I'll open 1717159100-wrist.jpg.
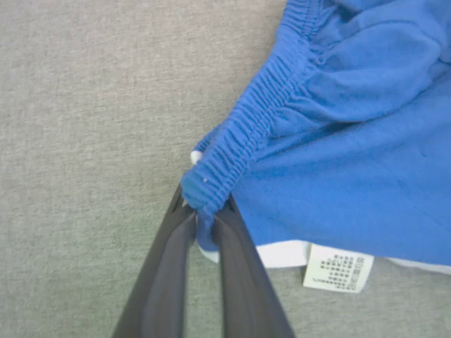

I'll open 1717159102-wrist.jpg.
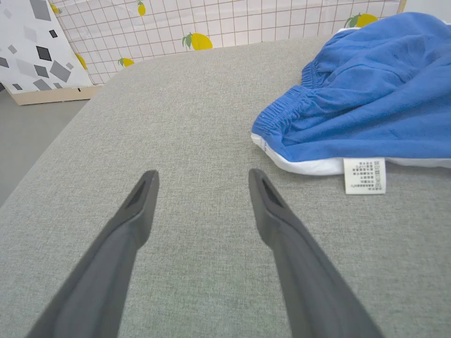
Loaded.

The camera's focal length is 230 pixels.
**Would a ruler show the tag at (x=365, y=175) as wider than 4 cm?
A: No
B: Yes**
A: No

